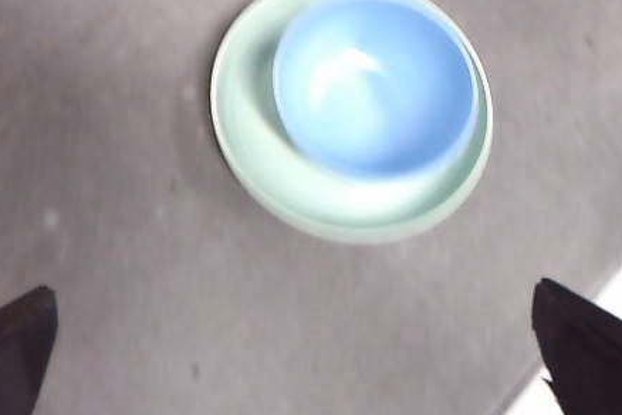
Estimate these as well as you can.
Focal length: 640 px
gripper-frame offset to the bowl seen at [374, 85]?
55 mm right; 52 mm down; 349 mm forward
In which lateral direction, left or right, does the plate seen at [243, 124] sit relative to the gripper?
left
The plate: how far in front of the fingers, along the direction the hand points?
318 mm
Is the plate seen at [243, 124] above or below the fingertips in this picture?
above
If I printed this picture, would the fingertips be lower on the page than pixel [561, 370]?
no
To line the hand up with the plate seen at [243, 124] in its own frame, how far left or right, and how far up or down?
39 mm left; 71 mm down
